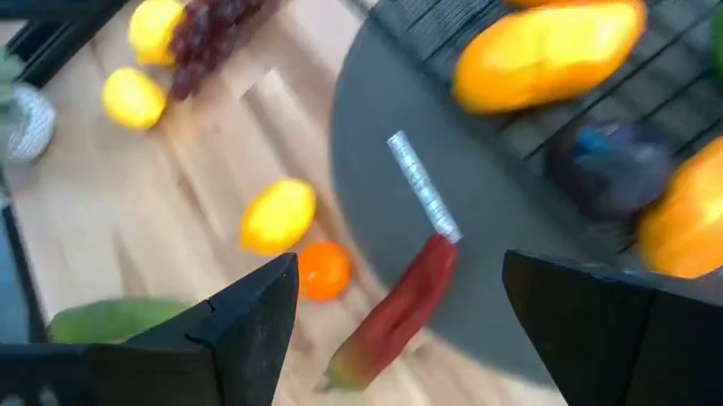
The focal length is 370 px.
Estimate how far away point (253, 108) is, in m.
0.348
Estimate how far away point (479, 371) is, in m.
0.254
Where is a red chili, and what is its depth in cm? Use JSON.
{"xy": [394, 310], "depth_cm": 24.7}
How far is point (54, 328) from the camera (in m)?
0.335
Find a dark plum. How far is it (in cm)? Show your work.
Location: (611, 169)
Edges: (599, 221), (617, 120)
Size in pixels = √((617 - 599)² + (221 - 120)²) = 103 px
Physical size ≈ 5.9 cm
Distance from the camera = focal length · physical size / size in pixels = 370 · 5.9 / 103 = 21.2 cm
